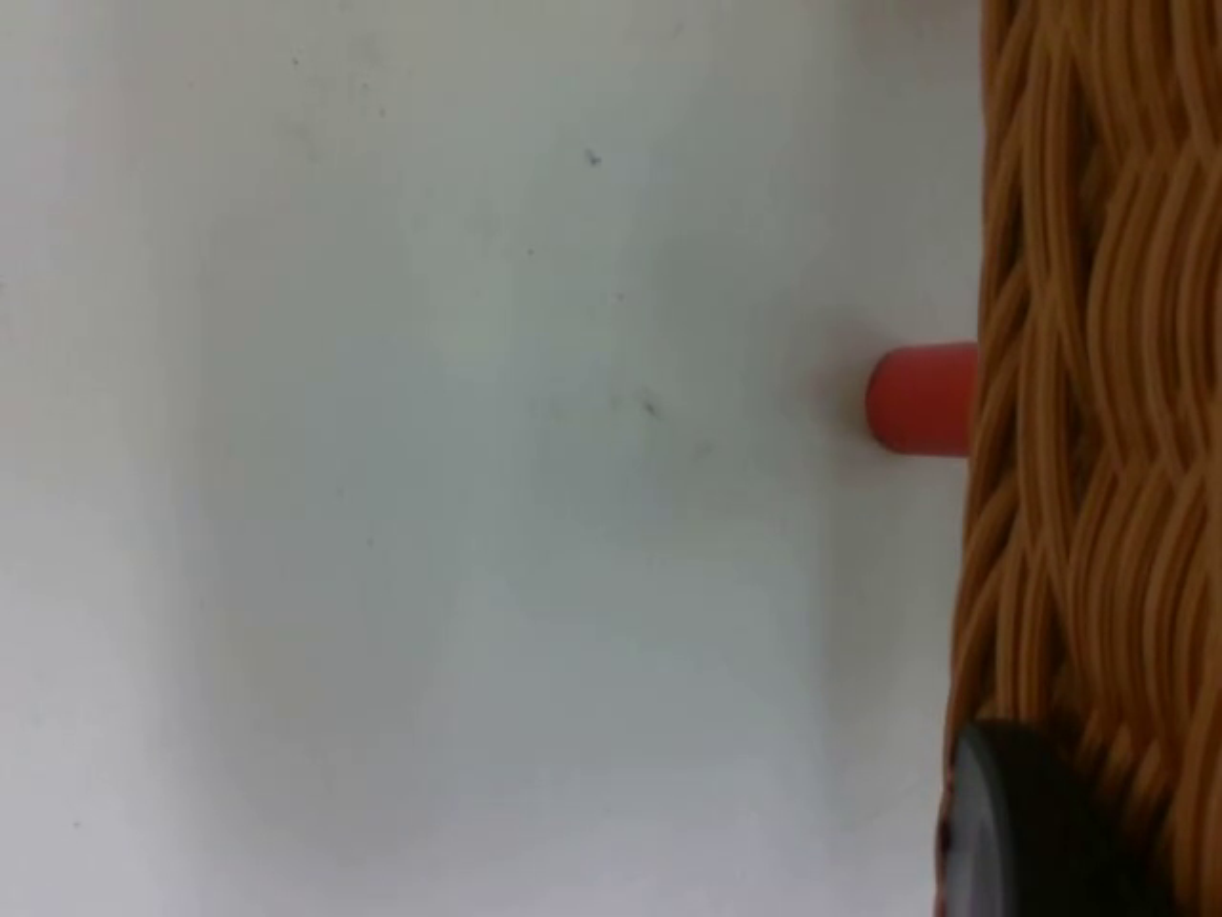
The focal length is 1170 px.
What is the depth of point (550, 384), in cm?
26.7
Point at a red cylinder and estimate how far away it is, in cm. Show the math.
Pixel: (923, 386)
Endpoints: (922, 346), (922, 453)
Span in pixels = 453 - 346 = 107 px
True span ≈ 2.7 cm
Distance from the camera = focal length · true span / span in pixels = 1170 · 2.7 / 107 = 29.5 cm
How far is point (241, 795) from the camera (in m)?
0.241
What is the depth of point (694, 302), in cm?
28.3
